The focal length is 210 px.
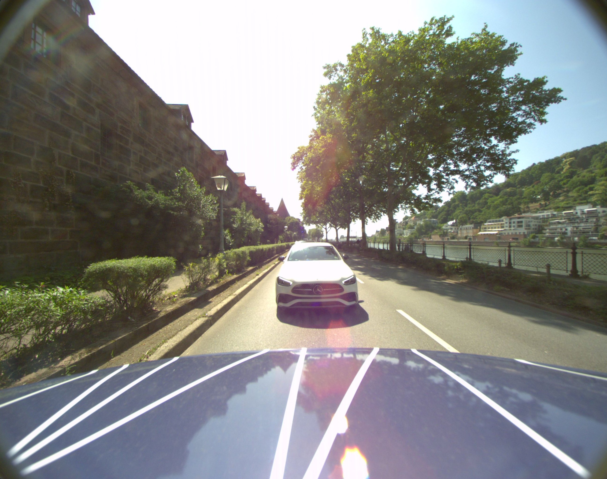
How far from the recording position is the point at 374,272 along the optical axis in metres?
11.0

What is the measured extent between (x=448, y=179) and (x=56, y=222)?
82.7 feet

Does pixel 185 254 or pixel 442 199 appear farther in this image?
pixel 442 199

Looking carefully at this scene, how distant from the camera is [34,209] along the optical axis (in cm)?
613

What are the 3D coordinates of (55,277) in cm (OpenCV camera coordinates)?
(-680, 98, 580)

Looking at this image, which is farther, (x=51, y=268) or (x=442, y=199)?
(x=442, y=199)

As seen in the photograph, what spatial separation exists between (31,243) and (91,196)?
82.4 inches

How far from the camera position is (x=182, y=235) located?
34.7 feet

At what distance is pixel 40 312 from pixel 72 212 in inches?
281

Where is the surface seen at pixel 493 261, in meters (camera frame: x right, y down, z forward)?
(10.05, 1.05, 11.37)

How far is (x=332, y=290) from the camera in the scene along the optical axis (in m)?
4.17

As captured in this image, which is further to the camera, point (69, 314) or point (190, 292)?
point (190, 292)

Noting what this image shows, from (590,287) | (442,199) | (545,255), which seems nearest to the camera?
(590,287)

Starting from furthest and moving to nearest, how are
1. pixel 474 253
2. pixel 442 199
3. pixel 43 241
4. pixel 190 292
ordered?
pixel 442 199 → pixel 474 253 → pixel 43 241 → pixel 190 292

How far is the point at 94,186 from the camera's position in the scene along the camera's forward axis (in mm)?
7714

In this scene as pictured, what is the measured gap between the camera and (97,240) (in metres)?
7.83

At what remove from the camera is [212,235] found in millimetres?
18269

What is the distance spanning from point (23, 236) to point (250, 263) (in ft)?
22.6

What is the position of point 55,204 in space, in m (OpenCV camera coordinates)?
(-7.78, -1.16, 6.67)

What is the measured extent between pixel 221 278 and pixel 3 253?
17.5 feet

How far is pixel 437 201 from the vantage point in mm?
25599

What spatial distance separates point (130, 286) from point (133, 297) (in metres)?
0.16

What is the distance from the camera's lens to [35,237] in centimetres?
615
